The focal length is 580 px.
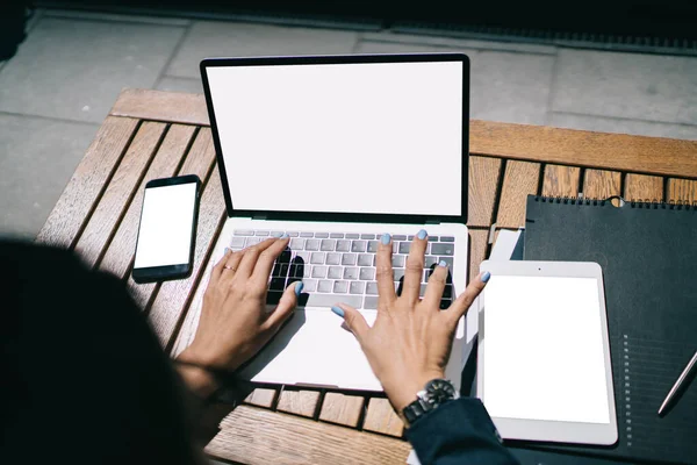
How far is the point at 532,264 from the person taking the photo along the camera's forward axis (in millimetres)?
950

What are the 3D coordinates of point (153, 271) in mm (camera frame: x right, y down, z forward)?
(-374, 75, 1121)

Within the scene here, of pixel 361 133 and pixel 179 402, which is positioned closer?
pixel 179 402

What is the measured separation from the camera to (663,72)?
2.33 m

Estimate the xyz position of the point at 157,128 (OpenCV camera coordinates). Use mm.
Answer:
(-453, -246, 1383)

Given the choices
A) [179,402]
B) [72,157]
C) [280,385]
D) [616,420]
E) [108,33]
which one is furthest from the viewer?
[108,33]

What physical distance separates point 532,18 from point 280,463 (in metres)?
2.29

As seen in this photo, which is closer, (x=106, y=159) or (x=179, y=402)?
(x=179, y=402)

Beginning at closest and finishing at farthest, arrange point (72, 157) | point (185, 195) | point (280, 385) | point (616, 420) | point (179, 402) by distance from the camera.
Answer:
1. point (179, 402)
2. point (616, 420)
3. point (280, 385)
4. point (185, 195)
5. point (72, 157)

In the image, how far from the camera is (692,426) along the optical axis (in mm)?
806

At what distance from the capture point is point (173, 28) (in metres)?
2.89

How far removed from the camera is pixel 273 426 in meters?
0.93

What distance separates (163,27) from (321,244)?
2.27 meters

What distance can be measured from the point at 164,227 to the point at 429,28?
6.26 ft

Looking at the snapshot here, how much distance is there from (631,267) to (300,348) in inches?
22.0

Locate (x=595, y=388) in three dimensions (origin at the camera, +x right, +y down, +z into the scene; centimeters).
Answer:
(35, 22, 84)

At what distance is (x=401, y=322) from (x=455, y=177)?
0.29m

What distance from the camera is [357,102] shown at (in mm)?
995

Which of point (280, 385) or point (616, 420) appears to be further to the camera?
point (280, 385)

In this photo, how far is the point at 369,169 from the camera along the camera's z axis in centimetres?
106

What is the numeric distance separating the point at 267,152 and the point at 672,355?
29.2 inches

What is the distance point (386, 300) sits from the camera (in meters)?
0.95

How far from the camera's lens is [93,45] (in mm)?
2822
